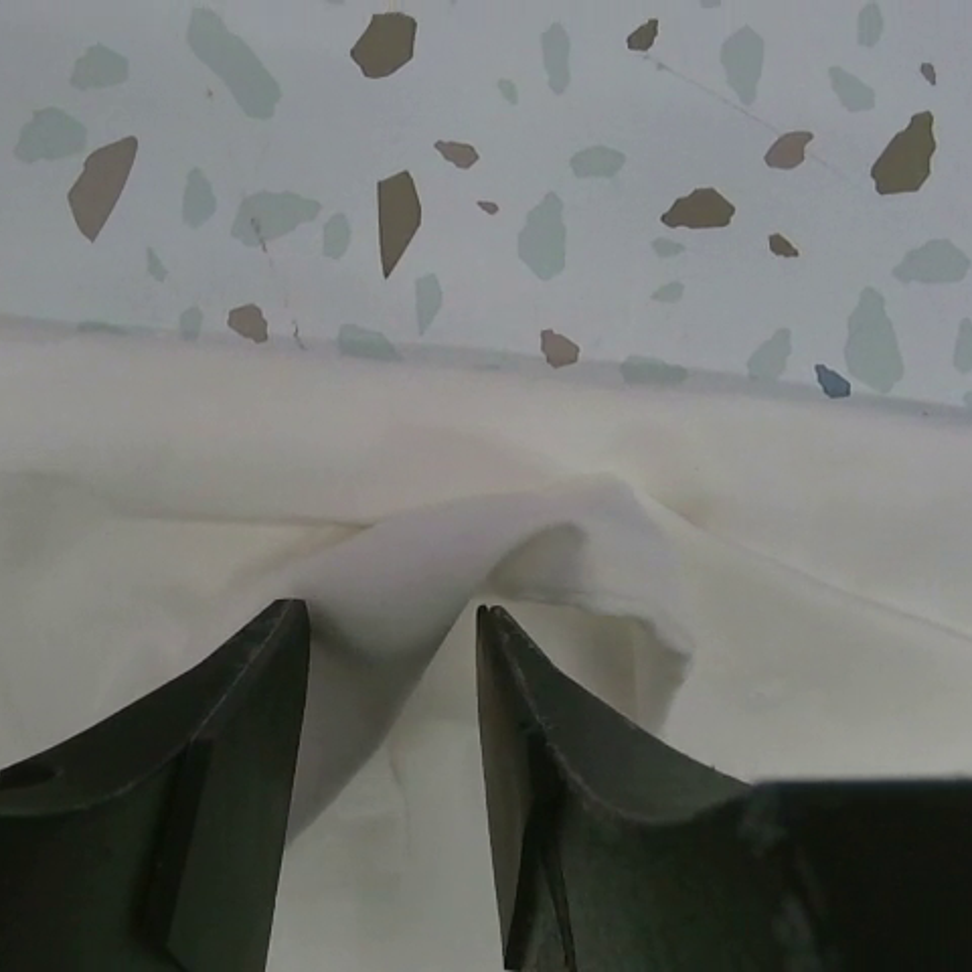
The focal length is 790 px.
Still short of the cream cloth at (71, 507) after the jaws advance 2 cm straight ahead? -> Yes.
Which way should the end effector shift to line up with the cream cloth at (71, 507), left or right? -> Compared with the jaws, the cream cloth at (71, 507) is off to the left.
